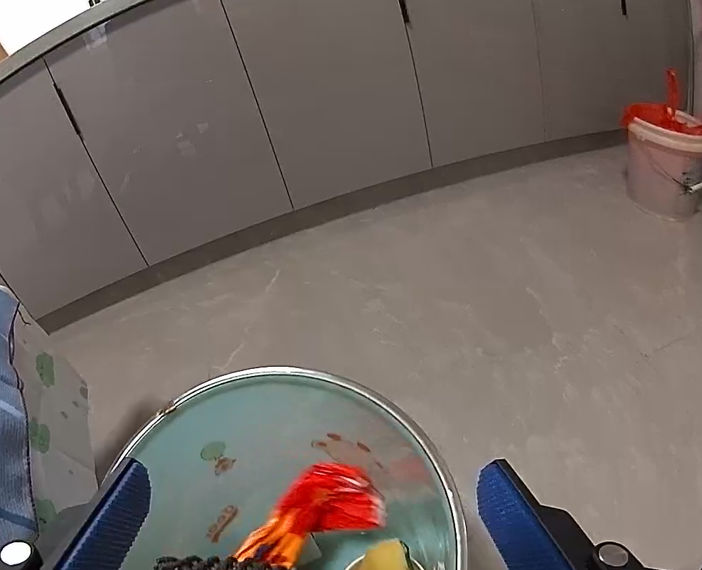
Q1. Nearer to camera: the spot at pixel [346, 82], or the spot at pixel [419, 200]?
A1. the spot at pixel [346, 82]

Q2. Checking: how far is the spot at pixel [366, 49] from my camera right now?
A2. approximately 96 centimetres

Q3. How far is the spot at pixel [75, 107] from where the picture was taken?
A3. approximately 82 centimetres

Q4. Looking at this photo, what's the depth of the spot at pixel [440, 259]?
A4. approximately 100 centimetres

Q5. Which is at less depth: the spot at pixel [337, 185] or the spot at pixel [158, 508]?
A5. the spot at pixel [158, 508]

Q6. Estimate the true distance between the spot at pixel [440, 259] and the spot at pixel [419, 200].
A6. approximately 28 centimetres

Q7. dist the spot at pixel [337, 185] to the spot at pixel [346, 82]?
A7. approximately 28 centimetres

